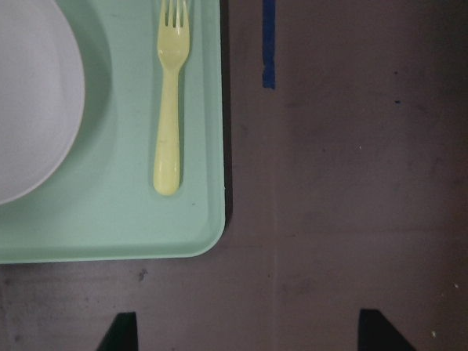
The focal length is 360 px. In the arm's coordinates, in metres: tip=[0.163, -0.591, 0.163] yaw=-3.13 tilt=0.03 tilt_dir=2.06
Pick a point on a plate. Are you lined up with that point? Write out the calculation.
Plate: pixel (24, 66)
Spot straight below the gripper: (230, 229)
Error right in the image ≈ -0.163 m
Error up in the image ≈ 0.142 m
Image right, in the arm's axes = (cos(yaw), sin(yaw)) = (cos(-3.13), sin(-3.13)) = (-1.000, -0.012)
Image up, in the arm's axes = (-sin(yaw), cos(yaw)) = (0.012, -1.000)
Move = error right · image right + error up · image up = -0.163 · (-1.000, -0.012) + 0.142 · (0.012, -1.000) = (0.165, -0.140) m
New position = tip + move = (0.163, -0.591) + (0.165, -0.140) = (0.328, -0.731) m
Length of the move = √(0.165² + (-0.140)²) = 0.216 m
Lined up (within 0.02 m)? 0.216 ≥ 0.02, so no
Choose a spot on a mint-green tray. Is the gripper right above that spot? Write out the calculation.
Mint-green tray: pixel (97, 211)
Spot straight below the gripper: (230, 229)
Error right in the image ≈ -0.116 m
Error up in the image ≈ 0.020 m
Image right, in the arm's axes = (cos(yaw), sin(yaw)) = (cos(-3.13), sin(-3.13)) = (-1.000, -0.012)
Image up, in the arm's axes = (-sin(yaw), cos(yaw)) = (0.012, -1.000)
Move = error right · image right + error up · image up = -0.116 · (-1.000, -0.012) + 0.020 · (0.012, -1.000) = (0.116, -0.019) m
New position = tip + move = (0.163, -0.591) + (0.116, -0.019) = (0.279, -0.610) m
Length of the move = √(0.116² + (-0.019)²) = 0.118 m
Lined up (within 0.02 m)? 0.118 ≥ 0.02, so no
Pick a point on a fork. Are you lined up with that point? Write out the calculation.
Fork: pixel (172, 33)
Spot straight below the gripper: (230, 229)
Error right in the image ≈ -0.042 m
Error up in the image ≈ 0.163 m
Image right, in the arm's axes = (cos(yaw), sin(yaw)) = (cos(-3.13), sin(-3.13)) = (-1.000, -0.012)
Image up, in the arm's axes = (-sin(yaw), cos(yaw)) = (0.012, -1.000)
Move = error right · image right + error up · image up = -0.042 · (-1.000, -0.012) + 0.163 · (0.012, -1.000) = (0.044, -0.162) m
New position = tip + move = (0.163, -0.591) + (0.044, -0.162) = (0.207, -0.753) m
Length of the move = √(0.044² + (-0.162)²) = 0.168 m
Lined up (within 0.02 m)? 0.168 ≥ 0.02, so no
